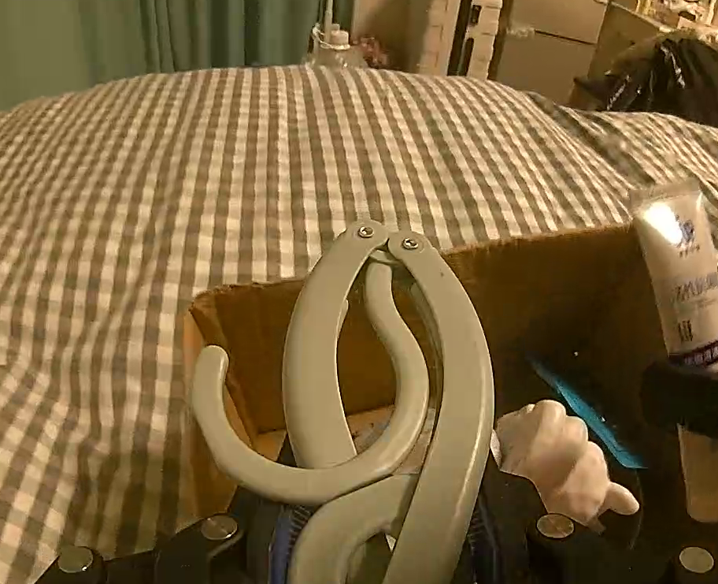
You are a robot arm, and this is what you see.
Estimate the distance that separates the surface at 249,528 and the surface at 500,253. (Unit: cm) 15.1
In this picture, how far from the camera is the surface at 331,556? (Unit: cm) 8.1
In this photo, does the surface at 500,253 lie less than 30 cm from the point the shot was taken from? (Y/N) Y
